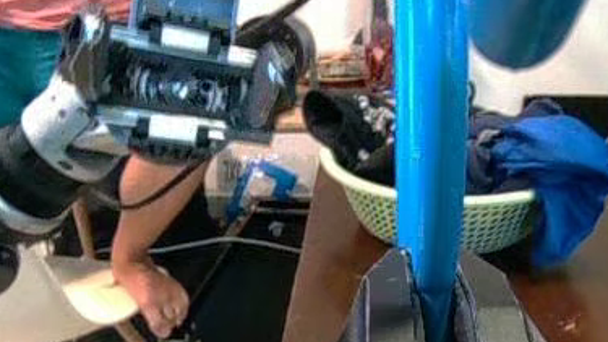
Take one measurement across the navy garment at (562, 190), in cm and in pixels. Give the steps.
True size ≈ 13.0 cm
Edges: (523, 119), (588, 235)
Size in pixels = √((588 − 523)² + (235 − 119)²) = 133 px
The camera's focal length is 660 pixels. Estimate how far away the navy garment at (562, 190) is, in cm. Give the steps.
Distance = focal length × true size / size in pixels = 660 × 13.0 / 133 = 64.5 cm
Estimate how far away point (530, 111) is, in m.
0.696
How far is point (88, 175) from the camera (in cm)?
38.0
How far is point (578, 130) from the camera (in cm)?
64.5
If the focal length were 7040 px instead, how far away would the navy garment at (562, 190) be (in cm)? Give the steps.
Distance = focal length × true size / size in pixels = 7040 × 13.0 / 133 = 688.1 cm
